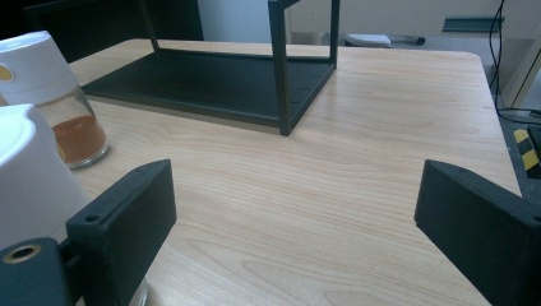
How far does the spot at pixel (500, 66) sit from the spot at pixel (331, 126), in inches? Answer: The Euclidean distance from the spot at pixel (331, 126) to the spot at pixel (500, 66) measures 60.4 in.
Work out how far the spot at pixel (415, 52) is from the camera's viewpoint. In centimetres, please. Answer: The depth of the spot at pixel (415, 52) is 45.2 cm.
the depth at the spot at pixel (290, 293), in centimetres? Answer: The spot at pixel (290, 293) lies at roughly 16.5 cm from the camera.
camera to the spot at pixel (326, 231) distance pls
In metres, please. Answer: The spot at pixel (326, 231) appears at a camera distance of 0.198 m.
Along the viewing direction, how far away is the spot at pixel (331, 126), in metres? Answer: The camera is separated from the spot at pixel (331, 126) by 0.306 m.
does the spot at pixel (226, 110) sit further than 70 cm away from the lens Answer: no
